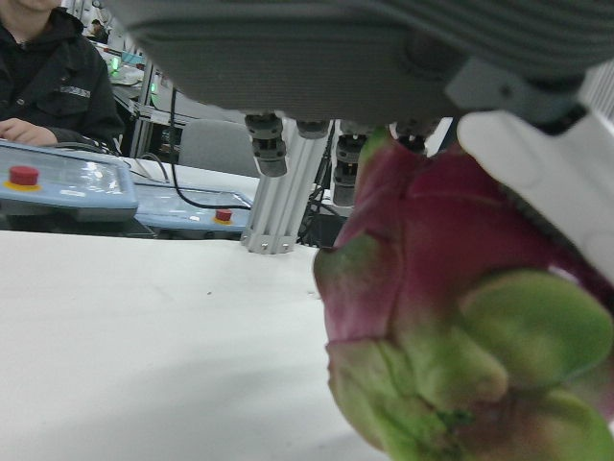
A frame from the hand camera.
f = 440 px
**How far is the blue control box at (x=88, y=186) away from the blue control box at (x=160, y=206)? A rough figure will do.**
20 cm.

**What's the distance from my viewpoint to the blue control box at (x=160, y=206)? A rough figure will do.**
75 cm.

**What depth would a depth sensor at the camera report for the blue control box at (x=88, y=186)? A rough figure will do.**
55 cm.

